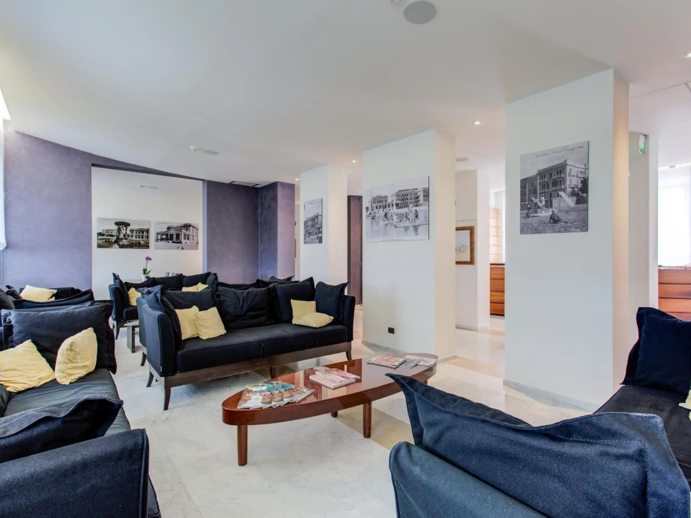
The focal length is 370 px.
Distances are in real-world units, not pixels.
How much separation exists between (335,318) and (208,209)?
484 cm

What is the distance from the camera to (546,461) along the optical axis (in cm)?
76

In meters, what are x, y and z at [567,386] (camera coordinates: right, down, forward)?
(1.92, 1.10, 3.16)

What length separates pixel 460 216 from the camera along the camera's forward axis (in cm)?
666

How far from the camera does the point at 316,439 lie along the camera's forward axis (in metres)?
2.58

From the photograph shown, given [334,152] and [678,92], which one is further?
[334,152]

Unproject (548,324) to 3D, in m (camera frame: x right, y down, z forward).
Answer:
(1.82, 0.58, 3.28)

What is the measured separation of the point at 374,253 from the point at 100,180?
5.99 meters

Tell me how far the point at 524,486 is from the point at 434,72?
2.98m

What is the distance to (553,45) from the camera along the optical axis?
2565 millimetres

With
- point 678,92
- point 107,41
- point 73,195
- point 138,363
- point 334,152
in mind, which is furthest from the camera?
point 73,195

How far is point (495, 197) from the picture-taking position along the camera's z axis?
8652mm

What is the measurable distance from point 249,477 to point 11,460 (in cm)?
147

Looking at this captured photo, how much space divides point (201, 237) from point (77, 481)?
28.2 feet

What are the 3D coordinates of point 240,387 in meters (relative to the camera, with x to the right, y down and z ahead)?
(-0.99, 1.22, 3.53)

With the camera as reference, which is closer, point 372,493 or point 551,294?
point 372,493

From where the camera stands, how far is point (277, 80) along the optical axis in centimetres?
318

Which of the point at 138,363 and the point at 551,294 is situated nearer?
the point at 551,294

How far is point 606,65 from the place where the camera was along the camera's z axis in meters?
2.81

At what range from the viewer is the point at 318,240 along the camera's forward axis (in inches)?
243

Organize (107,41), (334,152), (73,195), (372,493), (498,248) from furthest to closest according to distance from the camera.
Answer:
1. (498,248)
2. (73,195)
3. (334,152)
4. (107,41)
5. (372,493)

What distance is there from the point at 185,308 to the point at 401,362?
86.4 inches

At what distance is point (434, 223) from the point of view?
433 cm
